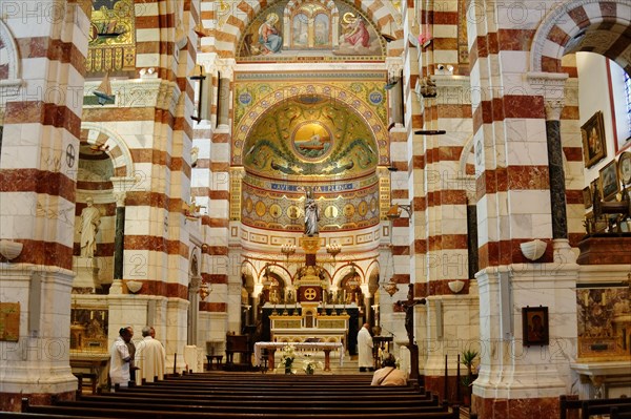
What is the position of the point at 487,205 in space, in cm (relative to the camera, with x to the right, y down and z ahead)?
(244, -6, 984)

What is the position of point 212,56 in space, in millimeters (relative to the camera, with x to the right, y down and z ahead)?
(-3747, -5611, 25297)

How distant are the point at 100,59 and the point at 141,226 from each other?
13.4ft

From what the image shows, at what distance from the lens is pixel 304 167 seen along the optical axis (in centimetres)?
3023

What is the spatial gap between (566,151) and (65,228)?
27.8 feet

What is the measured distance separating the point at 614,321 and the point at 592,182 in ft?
29.7

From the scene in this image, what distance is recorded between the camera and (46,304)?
963 cm

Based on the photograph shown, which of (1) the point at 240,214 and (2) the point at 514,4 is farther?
(1) the point at 240,214

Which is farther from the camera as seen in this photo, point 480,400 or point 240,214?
point 240,214

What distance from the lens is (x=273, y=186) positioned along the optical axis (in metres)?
29.6

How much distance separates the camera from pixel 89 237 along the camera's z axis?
15.7 m

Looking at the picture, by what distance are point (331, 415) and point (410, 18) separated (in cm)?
1250

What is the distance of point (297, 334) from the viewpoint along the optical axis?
24672 mm

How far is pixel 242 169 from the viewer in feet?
85.5

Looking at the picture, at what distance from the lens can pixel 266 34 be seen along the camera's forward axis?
27547 millimetres

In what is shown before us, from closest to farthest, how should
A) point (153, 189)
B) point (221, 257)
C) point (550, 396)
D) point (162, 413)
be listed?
1. point (162, 413)
2. point (550, 396)
3. point (153, 189)
4. point (221, 257)

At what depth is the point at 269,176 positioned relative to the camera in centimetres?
2952

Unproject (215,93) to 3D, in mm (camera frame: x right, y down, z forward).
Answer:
(-3691, -4251, 25438)

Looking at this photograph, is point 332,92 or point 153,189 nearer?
point 153,189

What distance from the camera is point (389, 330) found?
24.0 metres

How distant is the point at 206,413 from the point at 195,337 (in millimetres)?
13605

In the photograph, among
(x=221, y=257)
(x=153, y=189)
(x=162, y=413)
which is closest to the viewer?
(x=162, y=413)

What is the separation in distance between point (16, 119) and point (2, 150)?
1.65 ft
